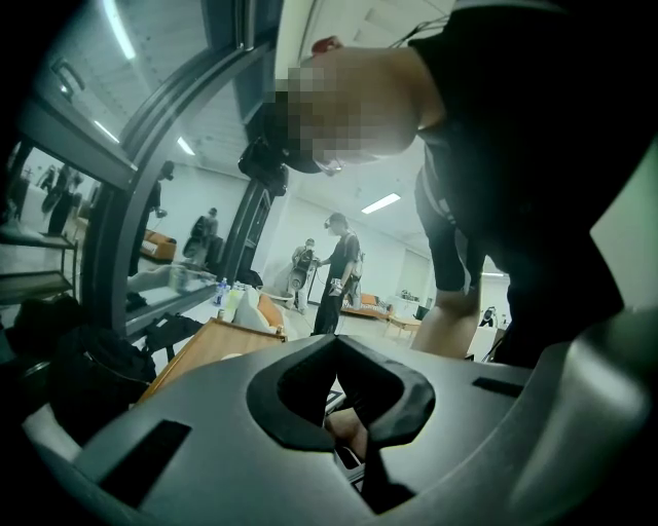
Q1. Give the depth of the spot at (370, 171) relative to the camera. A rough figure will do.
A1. About 247 centimetres from the camera.

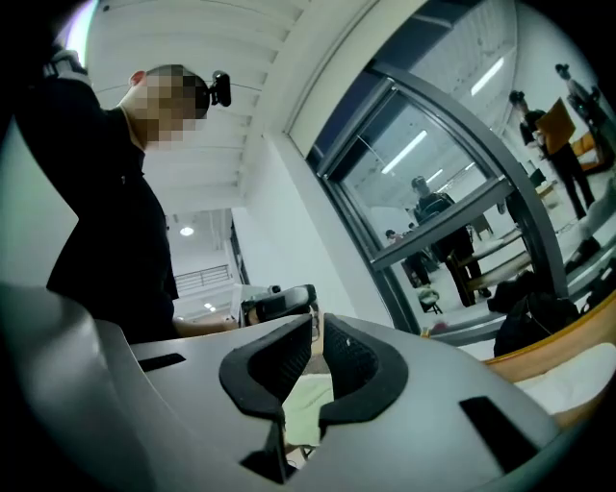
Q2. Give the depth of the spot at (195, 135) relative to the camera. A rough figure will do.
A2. About 109 centimetres from the camera.

